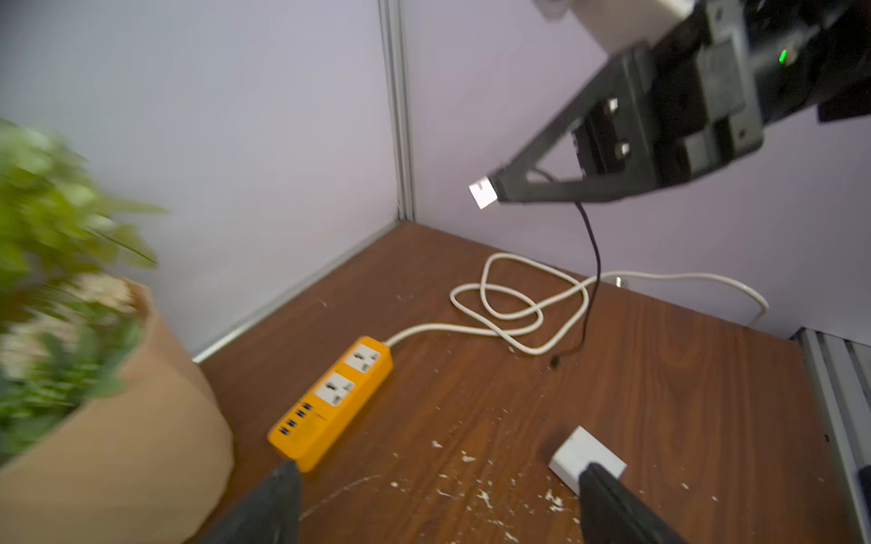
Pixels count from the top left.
Prompt: Gripper-to-flowerpot alignment offset, please.
Response: Translate 202 mm left and 98 mm down.

Prompt: By how much, and which way, is the orange power strip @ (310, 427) off to the side of the gripper?
Response: Around 134 mm left.

Prompt: Is the white charger cube to the gripper's left or to its right?
Response: The white charger cube? right.

Prompt: Estimate how much forward motion is left before the fingertips come level with the orange power strip.
Response: Approx. 168 mm.

